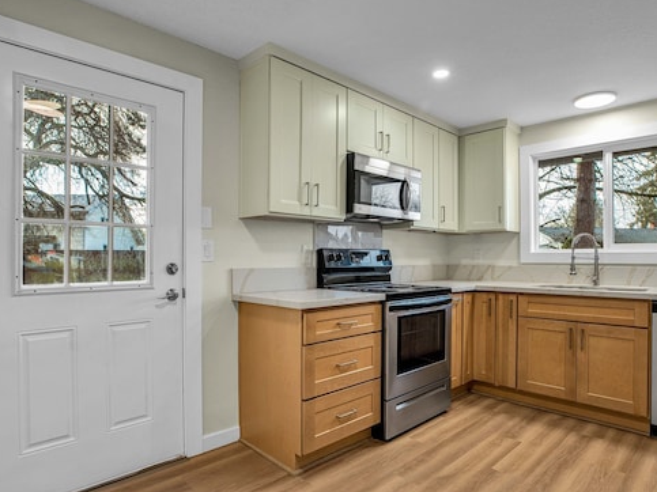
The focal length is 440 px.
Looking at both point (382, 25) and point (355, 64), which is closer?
point (382, 25)

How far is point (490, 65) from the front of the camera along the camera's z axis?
105 inches

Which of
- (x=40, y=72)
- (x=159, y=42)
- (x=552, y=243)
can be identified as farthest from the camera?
(x=552, y=243)

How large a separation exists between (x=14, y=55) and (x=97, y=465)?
1852mm

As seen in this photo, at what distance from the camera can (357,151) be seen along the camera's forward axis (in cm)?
293

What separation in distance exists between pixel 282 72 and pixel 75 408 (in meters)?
2.00

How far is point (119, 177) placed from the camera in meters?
2.20

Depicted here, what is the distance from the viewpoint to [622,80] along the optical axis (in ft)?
9.21

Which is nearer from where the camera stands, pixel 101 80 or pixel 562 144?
pixel 101 80

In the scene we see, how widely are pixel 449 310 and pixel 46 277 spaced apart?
2.35 m

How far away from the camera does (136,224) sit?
225 centimetres

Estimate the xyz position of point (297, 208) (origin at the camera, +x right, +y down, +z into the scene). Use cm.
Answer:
(-18, -22, 258)

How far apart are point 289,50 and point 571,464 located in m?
2.73

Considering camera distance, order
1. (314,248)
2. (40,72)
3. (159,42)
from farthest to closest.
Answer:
(314,248) > (159,42) > (40,72)

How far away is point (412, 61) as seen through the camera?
264 cm

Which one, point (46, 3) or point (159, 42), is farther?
point (159, 42)

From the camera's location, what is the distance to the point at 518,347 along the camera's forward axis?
10.2ft

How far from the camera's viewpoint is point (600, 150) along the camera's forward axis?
11.3 feet

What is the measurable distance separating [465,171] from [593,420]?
7.31 feet

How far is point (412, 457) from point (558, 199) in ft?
8.51

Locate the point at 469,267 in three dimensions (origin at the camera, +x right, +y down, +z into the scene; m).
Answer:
(1.37, 0.21, 4.15)

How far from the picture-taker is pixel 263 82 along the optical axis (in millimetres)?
2507

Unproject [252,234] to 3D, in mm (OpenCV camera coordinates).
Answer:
(-461, -68, 2704)
